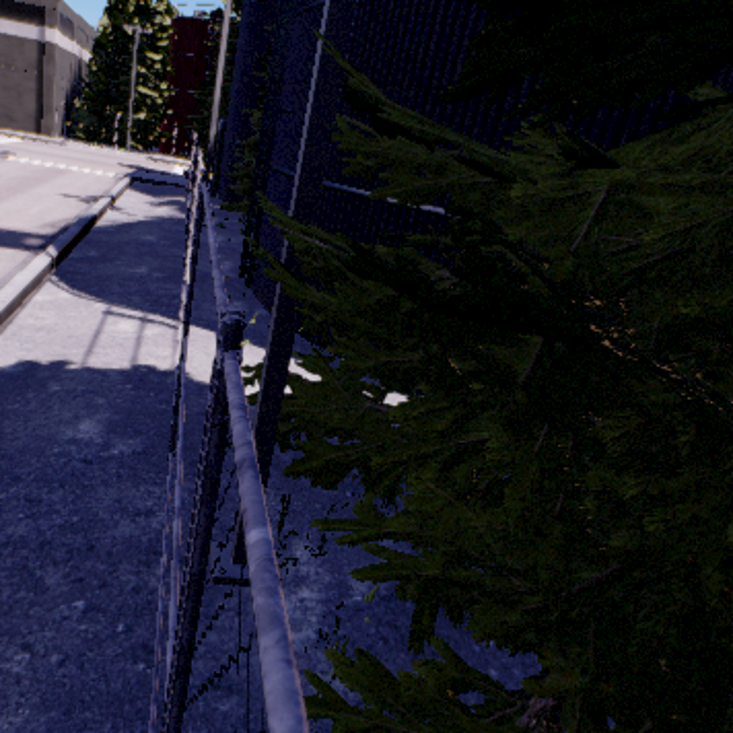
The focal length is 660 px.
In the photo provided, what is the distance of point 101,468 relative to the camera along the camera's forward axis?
6821 mm

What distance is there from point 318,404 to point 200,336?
6.31 meters

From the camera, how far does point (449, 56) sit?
34.2 ft

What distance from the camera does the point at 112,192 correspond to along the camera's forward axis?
2787cm

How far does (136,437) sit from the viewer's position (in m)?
7.63

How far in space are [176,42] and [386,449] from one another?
6826cm

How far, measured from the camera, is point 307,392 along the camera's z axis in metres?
6.32

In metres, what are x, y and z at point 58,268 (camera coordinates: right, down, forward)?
(-7.74, -2.44, 15.69)

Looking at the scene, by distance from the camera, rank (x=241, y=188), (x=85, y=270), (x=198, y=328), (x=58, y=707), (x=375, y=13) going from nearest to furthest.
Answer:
(x=58, y=707)
(x=375, y=13)
(x=198, y=328)
(x=85, y=270)
(x=241, y=188)

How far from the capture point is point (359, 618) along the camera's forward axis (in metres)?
5.51

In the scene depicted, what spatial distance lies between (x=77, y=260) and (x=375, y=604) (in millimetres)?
14508

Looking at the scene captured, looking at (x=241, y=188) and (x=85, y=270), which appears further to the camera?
(x=241, y=188)

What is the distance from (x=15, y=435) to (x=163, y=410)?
189cm

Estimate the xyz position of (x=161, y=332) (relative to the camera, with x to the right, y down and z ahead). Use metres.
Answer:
(-3.77, -0.61, 11.63)

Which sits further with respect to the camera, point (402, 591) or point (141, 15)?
point (141, 15)

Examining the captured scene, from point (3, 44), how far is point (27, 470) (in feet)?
198

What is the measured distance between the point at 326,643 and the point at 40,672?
2143mm

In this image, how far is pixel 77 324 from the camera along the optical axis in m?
11.8

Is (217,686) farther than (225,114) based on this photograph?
No

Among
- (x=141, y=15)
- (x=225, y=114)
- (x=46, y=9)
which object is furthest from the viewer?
(x=141, y=15)

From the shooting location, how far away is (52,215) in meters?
21.5

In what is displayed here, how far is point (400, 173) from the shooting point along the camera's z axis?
5.35 m

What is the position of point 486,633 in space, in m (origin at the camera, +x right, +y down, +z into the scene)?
(0.60, 1.38, 3.45)
